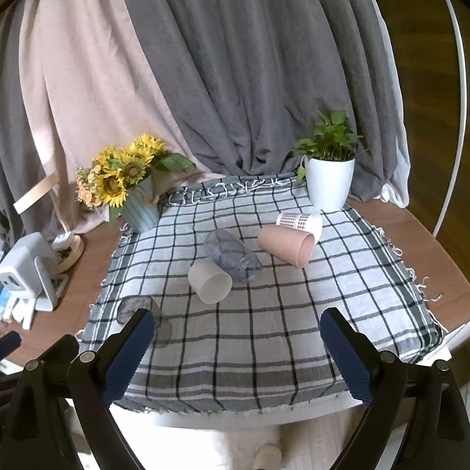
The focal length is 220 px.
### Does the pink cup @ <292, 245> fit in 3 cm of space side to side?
Nope.

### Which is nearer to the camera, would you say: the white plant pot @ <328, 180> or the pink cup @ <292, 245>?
The pink cup.

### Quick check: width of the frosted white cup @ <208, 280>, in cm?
8.6 cm.

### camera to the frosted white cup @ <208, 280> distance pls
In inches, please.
14.8 in.

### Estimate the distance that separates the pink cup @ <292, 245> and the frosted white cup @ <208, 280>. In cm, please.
17.0 cm.

